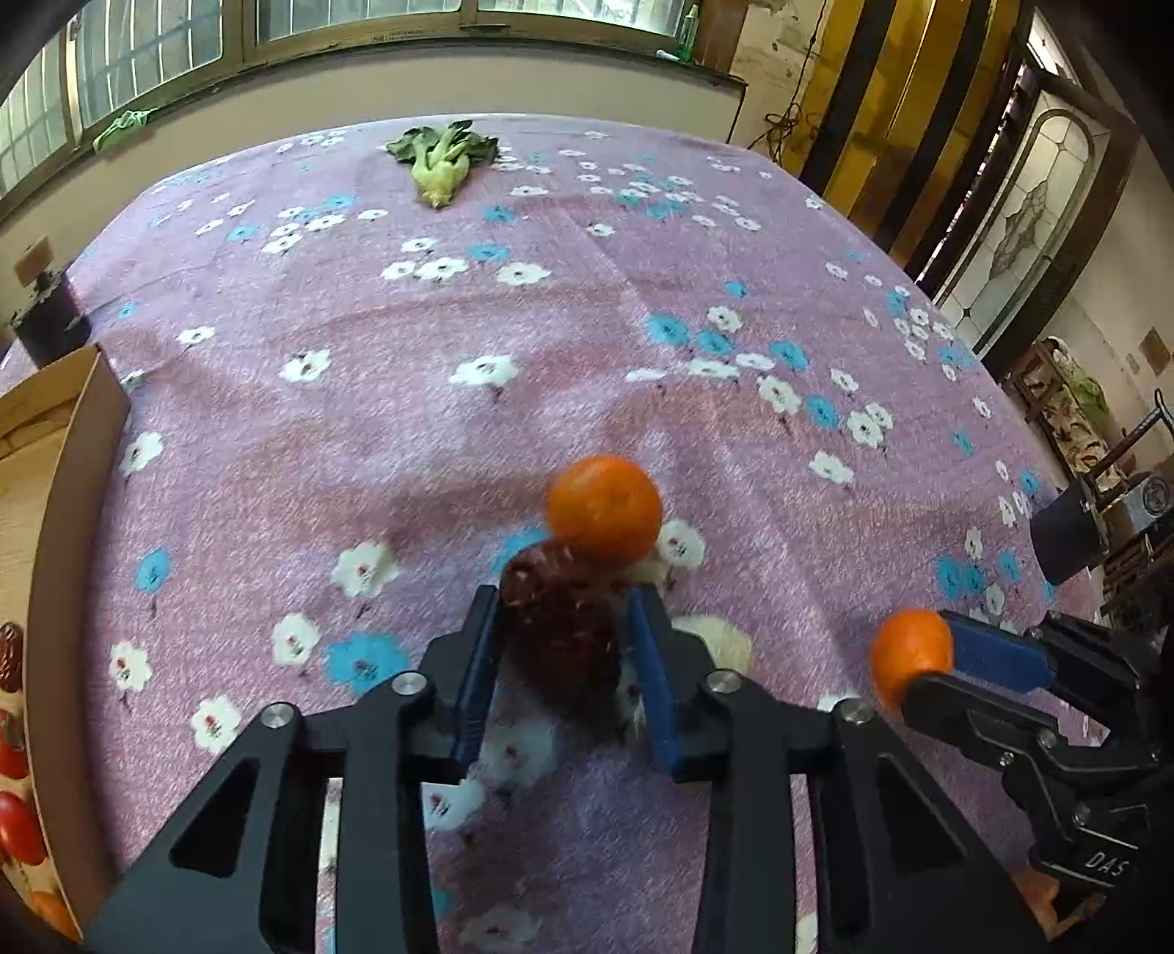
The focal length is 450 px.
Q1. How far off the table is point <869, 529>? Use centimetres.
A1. 0.0

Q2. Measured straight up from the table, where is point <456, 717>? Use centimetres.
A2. 4.2

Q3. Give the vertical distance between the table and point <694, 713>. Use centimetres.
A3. 4.8

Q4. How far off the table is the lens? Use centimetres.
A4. 12.8

